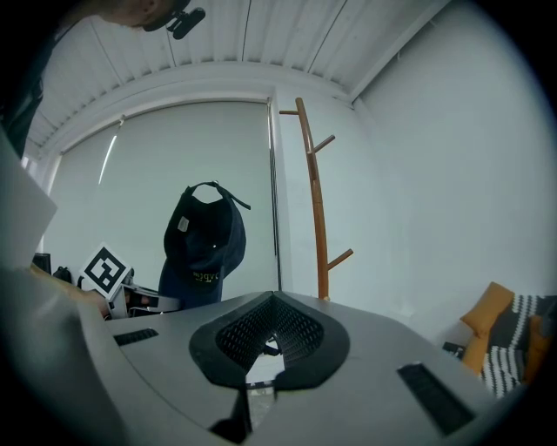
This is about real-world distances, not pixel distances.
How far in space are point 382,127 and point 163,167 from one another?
1.821 metres

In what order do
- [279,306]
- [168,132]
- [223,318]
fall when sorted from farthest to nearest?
[168,132] → [279,306] → [223,318]

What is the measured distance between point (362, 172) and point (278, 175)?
26.18 inches

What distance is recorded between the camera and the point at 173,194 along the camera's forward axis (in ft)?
2.531

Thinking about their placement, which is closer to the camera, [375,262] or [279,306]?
[279,306]

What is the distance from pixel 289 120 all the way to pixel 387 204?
1.025 meters

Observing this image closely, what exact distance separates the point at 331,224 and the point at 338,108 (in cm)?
109.9

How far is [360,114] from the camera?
968 mm

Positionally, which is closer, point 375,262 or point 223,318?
point 223,318

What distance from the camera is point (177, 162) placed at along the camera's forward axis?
778 mm

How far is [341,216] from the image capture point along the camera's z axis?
31.85 inches

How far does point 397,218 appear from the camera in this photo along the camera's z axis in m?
0.853

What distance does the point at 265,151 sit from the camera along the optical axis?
3.076 feet

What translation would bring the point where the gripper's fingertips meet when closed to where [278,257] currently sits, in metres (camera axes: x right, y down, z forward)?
(0.012, 0.184, 0.822)

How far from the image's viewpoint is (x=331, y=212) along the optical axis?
2.592 ft

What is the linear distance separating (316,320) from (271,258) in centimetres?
89.5

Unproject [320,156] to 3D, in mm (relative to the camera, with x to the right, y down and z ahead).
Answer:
(285, -458, 804)

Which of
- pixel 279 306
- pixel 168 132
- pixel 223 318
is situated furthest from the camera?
pixel 168 132

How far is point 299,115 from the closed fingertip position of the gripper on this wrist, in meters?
0.545

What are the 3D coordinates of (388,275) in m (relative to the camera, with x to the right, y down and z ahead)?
(0.935, 0.435, 0.882)

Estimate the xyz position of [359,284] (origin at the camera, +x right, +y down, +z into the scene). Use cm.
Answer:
(57.8, 43.0, 80.9)

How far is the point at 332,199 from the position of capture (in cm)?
80.0

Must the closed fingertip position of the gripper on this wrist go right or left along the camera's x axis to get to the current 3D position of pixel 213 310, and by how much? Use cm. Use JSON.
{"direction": "left", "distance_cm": 3.3}

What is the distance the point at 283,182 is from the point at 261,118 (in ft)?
2.271

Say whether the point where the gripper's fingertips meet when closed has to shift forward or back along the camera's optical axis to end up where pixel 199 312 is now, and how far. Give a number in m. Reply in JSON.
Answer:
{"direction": "back", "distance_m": 0.043}

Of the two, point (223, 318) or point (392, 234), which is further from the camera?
point (392, 234)

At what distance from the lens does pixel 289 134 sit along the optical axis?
0.759 m
